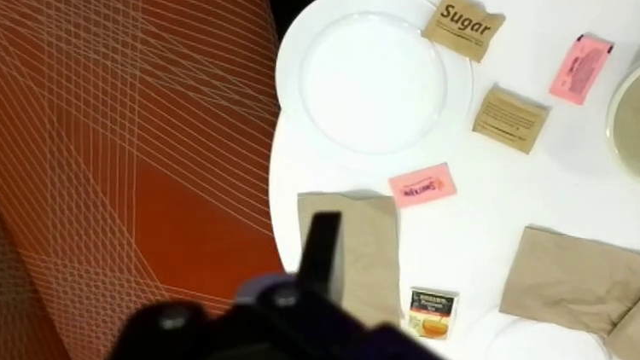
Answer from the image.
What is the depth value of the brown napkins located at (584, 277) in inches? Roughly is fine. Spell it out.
Twenty-five inches.
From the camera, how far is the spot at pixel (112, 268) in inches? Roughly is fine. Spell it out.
Forty-one inches.
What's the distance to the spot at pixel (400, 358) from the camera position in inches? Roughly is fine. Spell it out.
Four inches.
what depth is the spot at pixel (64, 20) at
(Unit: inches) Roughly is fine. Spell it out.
Thirty-five inches.
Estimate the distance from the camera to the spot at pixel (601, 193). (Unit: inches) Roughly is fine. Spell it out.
Twenty-four inches.
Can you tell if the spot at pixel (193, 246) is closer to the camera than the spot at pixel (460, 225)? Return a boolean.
False
